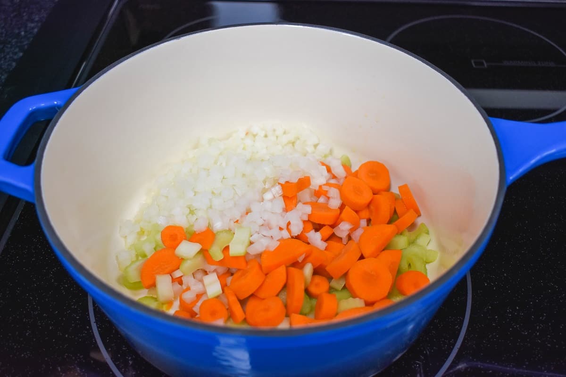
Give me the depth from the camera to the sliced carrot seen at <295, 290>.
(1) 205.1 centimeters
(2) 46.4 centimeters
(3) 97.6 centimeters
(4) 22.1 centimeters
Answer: (2) 46.4 centimeters
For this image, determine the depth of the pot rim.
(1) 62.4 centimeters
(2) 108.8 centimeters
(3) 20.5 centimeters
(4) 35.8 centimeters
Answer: (4) 35.8 centimeters
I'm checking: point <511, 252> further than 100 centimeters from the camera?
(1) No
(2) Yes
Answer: (1) No
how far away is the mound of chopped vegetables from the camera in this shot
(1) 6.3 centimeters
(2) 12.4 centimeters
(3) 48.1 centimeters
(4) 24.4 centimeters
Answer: (3) 48.1 centimeters
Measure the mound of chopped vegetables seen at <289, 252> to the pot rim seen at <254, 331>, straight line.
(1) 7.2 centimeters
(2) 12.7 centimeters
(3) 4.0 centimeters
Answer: (2) 12.7 centimeters
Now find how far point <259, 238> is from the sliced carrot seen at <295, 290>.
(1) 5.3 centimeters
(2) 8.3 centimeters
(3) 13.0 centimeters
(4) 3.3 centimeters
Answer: (1) 5.3 centimeters
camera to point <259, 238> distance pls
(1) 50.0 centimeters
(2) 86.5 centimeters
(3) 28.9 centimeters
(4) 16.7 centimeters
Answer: (1) 50.0 centimeters
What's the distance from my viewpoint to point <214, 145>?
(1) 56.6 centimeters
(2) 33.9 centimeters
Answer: (1) 56.6 centimeters
